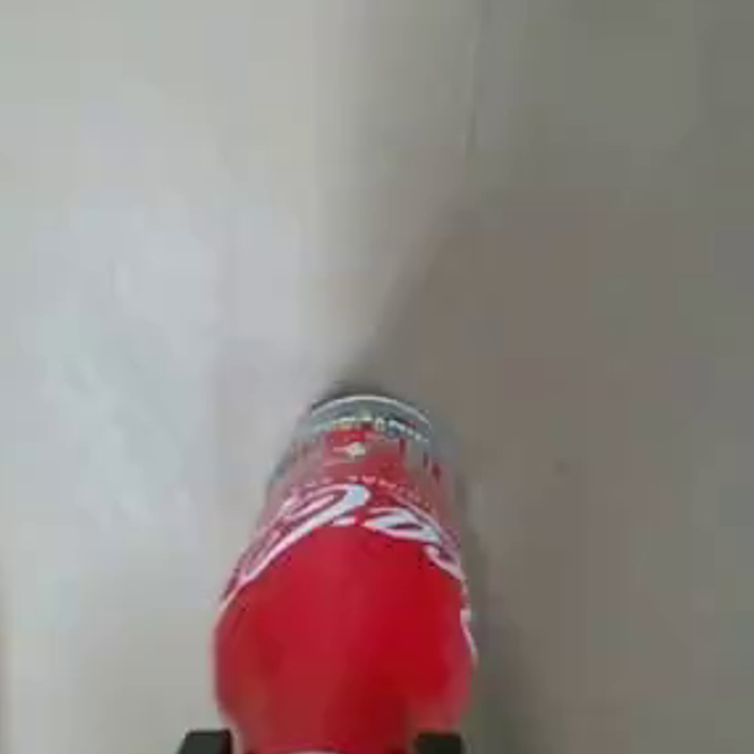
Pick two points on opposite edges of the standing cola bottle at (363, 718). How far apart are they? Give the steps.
Physical size ≈ 4.0 cm
Edges: (225, 717), (460, 719)
Apparent size = sqrt((460 - 225)^2 + (719 - 717)^2) = 235 px
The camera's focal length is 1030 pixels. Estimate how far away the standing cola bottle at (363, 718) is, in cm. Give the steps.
Distance from the camera = focal length * physical size / apparent size = 1030 * 4.0 / 235 = 17.5 cm
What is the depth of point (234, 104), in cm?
27.9
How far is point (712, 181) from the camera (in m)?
0.28
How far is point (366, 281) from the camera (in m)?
0.29
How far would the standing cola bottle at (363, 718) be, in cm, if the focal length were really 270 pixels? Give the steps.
Distance from the camera = focal length * physical size / apparent size = 270 * 4.0 / 235 = 4.6 cm
